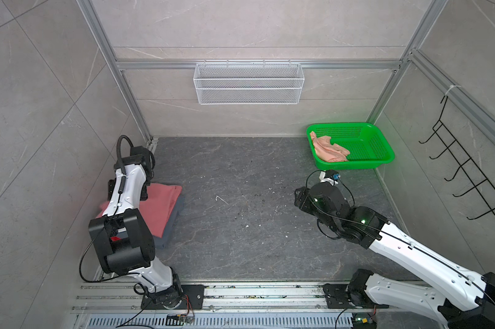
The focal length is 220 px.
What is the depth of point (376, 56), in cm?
93.1
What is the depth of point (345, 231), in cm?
51.2
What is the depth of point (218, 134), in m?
1.263
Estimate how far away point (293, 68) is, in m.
0.930
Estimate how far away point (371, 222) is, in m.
0.502
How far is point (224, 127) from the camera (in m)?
1.227
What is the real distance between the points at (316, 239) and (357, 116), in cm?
68.5
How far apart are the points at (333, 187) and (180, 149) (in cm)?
85.0
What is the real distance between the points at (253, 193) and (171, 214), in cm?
35.4
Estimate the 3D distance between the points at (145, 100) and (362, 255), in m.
1.152
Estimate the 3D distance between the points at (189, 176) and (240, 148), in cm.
29.4
